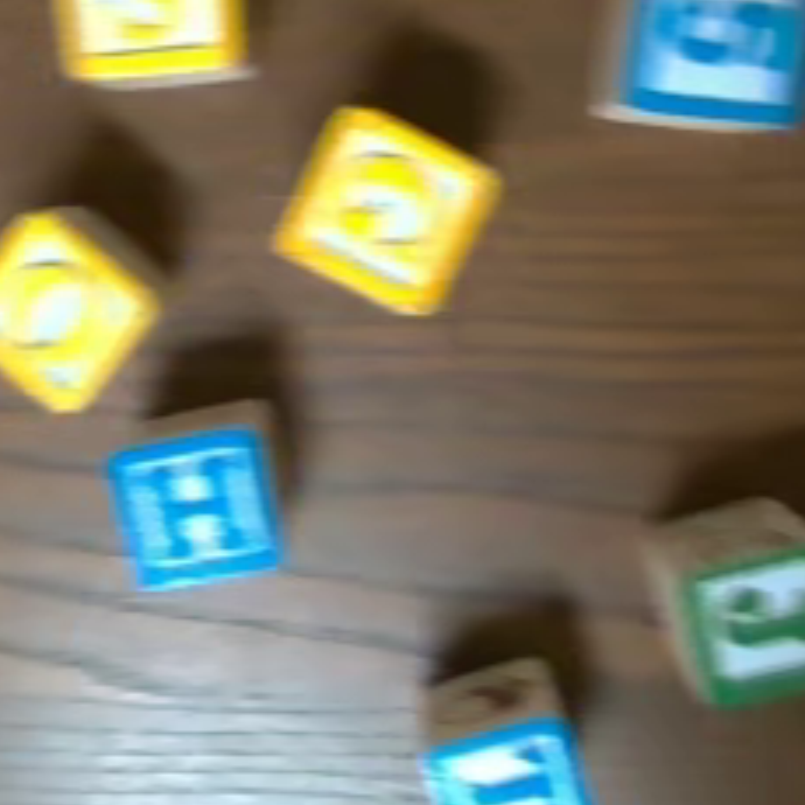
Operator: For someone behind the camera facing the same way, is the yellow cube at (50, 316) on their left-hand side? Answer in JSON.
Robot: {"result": "yes"}
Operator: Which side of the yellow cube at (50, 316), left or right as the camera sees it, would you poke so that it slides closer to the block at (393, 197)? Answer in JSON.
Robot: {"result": "left"}
